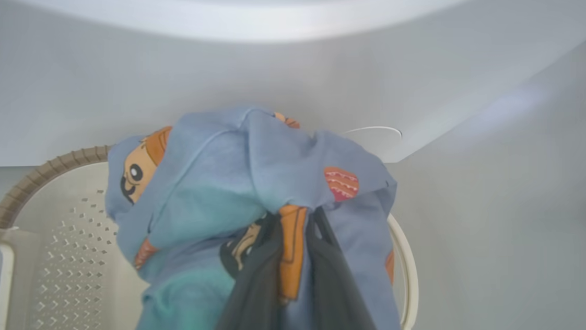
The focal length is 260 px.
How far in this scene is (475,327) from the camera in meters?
0.37

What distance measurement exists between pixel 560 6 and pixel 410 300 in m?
0.24

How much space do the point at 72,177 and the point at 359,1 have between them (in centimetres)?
24.7

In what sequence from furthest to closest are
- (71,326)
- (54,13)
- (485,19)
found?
(71,326), (485,19), (54,13)

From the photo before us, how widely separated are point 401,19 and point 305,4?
6.2cm

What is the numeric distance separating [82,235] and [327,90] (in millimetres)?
276

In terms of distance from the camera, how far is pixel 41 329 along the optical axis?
213 millimetres

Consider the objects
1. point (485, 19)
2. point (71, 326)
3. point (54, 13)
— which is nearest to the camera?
point (54, 13)

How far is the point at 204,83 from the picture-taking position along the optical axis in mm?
191

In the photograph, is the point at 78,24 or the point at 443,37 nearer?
the point at 78,24

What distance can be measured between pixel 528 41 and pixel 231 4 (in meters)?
0.23

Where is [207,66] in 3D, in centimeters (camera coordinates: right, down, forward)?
(-5.9, -6.7, 17.5)

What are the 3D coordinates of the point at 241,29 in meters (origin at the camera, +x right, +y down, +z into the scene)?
(-0.032, -0.084, 0.156)

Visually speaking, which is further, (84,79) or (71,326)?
(71,326)

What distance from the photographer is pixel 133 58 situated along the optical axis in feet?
0.53

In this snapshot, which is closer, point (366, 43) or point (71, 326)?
point (366, 43)

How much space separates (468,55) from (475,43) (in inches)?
0.58

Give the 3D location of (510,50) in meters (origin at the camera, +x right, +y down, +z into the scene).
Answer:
(0.185, -0.097, 0.202)

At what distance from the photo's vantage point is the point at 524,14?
0.16 m

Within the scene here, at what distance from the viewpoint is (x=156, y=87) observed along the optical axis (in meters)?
0.19

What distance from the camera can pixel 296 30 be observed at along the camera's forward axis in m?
0.16

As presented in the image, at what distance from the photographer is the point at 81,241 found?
25.8 cm

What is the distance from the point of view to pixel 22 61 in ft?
0.48
